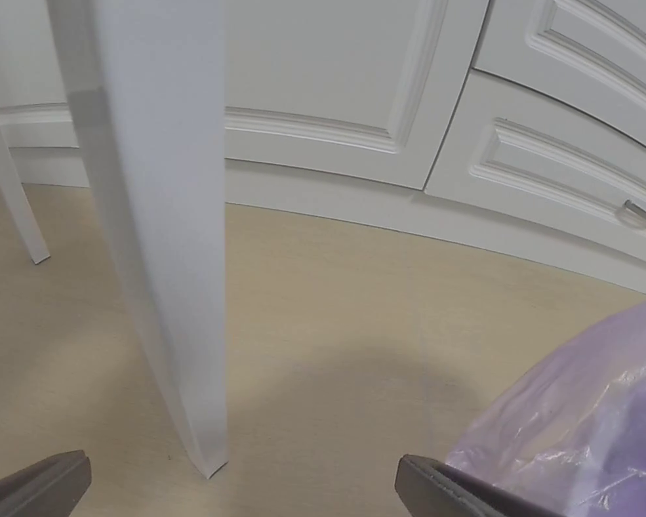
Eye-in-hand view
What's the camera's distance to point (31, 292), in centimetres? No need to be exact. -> 33
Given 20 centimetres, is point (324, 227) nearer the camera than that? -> no
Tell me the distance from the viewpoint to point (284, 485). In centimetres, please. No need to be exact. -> 26
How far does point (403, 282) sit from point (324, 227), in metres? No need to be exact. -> 0.15
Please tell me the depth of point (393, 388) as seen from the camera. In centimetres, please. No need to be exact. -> 36
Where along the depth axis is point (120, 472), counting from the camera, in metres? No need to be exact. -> 0.22
